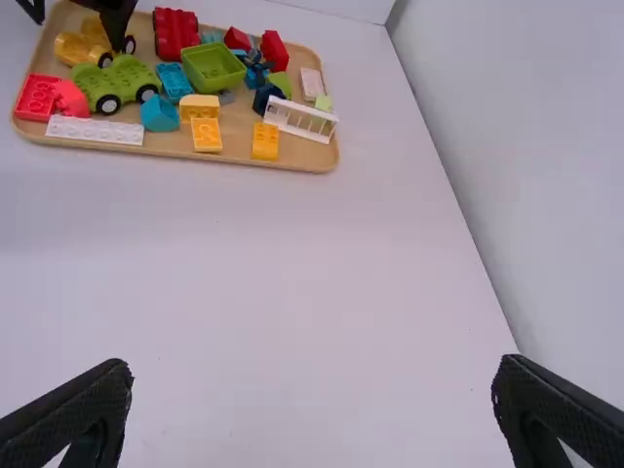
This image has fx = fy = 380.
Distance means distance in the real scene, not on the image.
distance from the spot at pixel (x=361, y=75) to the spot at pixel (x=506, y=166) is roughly 12 in
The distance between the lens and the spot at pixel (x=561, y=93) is 18 in.
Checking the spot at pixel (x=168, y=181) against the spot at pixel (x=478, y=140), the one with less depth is the spot at pixel (x=168, y=181).
